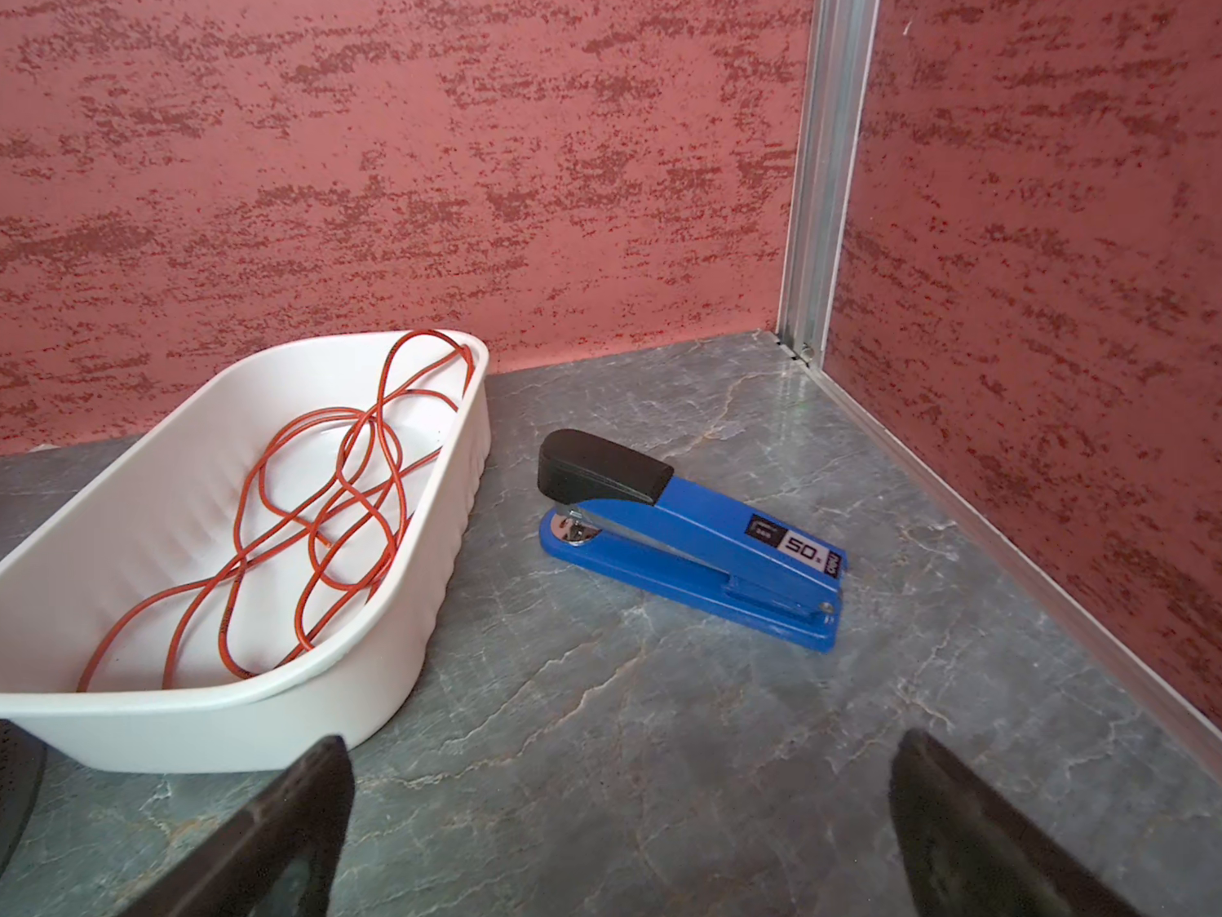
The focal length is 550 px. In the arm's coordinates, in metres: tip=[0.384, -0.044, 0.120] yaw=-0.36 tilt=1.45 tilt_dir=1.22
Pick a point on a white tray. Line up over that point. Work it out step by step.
White tray: pixel (203, 724)
Going straight down, the gripper lands: below the picture
Error right in the picture ~ -0.131 m
Error up in the picture ~ 0.050 m
Picture right, in the arm's axes = (cos(yaw), sin(yaw)) = (cos(-0.36), sin(-0.36)) = (0.936, -0.352)
Picture up, in the arm's axes = (-sin(yaw), cos(yaw)) = (0.352, 0.936)
Move = error right * picture right + error up * picture up = -0.131 * (0.936, -0.352) + 0.050 * (0.352, 0.936) = (-0.105, 0.093) m
New position = tip + move = (0.384, -0.044) + (-0.105, 0.093) = (0.279, 0.049) m
Distance to move = sqrt((-0.105)**2 + 0.093**2) = 0.140 m
Already lined up (within 0.02 m)? 0.140 >= 0.02, so no
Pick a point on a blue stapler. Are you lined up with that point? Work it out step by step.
Blue stapler: pixel (694, 539)
Going straight down, the gripper lands: below the picture
Error right in the picture ~ 0.031 m
Error up in the picture ~ 0.127 m
Picture right, in the arm's axes = (cos(yaw), sin(yaw)) = (cos(-0.36), sin(-0.36)) = (0.936, -0.352)
Picture up, in the arm's axes = (-sin(yaw), cos(yaw)) = (0.352, 0.936)
Move = error right * picture right + error up * picture up = 0.031 * (0.936, -0.352) + 0.127 * (0.352, 0.936) = (0.074, 0.108) m
New position = tip + move = (0.384, -0.044) + (0.074, 0.108) = (0.458, 0.064) m
Distance to move = sqrt(0.074**2 + 0.108**2) = 0.131 m
Lined up (within 0.02 m)? 0.131 >= 0.02, so no
